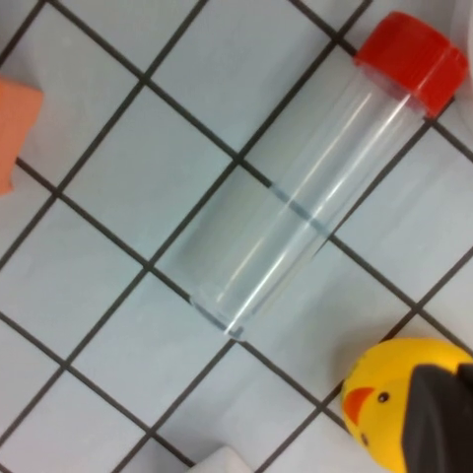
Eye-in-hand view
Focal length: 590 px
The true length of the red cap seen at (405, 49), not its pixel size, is 2.8 cm.
